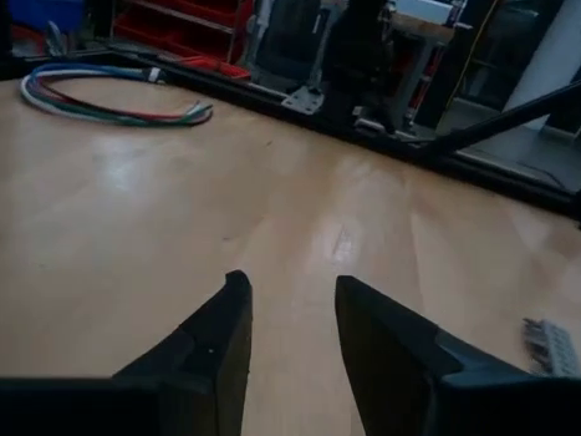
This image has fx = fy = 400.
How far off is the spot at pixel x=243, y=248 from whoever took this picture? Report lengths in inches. 11.2 in
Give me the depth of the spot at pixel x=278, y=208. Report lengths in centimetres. 35.1 cm
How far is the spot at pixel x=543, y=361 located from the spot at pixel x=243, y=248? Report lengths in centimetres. 20.9 cm
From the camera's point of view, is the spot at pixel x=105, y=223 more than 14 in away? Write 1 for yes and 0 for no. 0
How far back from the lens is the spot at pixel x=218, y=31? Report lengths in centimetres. 329.9 cm
